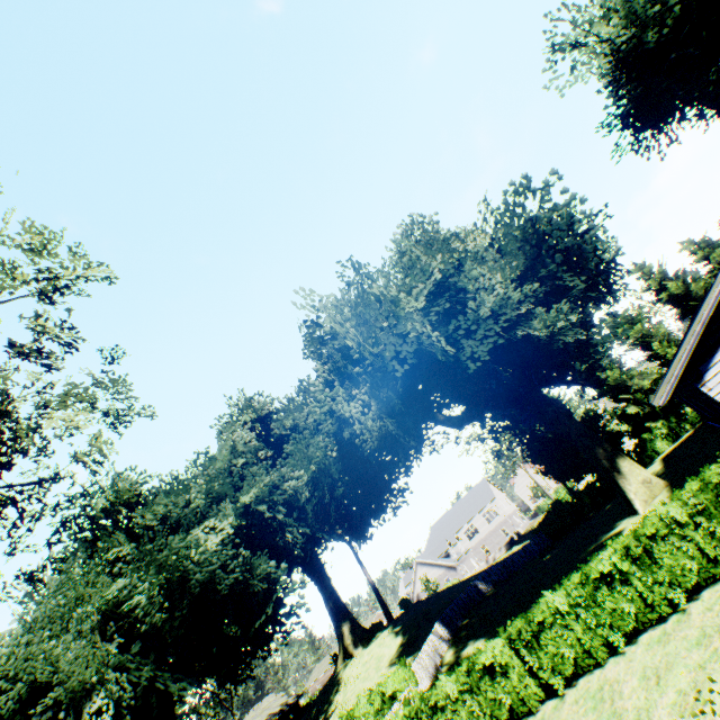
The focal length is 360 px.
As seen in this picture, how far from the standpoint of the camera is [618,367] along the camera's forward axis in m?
36.9

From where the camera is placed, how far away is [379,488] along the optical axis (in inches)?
1531

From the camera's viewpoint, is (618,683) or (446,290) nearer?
(618,683)

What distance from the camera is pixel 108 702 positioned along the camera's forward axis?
20.9 metres

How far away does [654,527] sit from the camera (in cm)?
973

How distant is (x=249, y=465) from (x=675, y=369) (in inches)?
1309

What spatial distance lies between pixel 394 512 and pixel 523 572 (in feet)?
47.2

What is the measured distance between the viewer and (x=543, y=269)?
2186 cm

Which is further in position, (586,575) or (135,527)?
(135,527)

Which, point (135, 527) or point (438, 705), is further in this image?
point (135, 527)

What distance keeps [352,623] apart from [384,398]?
28097 millimetres

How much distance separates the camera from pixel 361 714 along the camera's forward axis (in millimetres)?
19172

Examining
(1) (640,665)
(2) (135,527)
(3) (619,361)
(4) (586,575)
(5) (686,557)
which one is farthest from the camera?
(3) (619,361)

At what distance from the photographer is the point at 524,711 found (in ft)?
35.3

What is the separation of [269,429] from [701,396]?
126 ft

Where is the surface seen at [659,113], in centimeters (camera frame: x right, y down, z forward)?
(1604, -1322, 1927)

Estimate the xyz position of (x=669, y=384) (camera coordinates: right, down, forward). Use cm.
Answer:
(1121, 88, 1302)

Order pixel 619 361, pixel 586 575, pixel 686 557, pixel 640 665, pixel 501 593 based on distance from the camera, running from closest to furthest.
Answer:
pixel 640 665
pixel 686 557
pixel 586 575
pixel 501 593
pixel 619 361

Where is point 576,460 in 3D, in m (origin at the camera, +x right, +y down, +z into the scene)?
(26.04, 12.11, 43.28)

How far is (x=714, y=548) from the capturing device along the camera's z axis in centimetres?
922

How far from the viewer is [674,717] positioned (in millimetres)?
6484

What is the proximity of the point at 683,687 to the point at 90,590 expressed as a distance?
32341mm

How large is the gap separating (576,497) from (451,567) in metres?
32.4
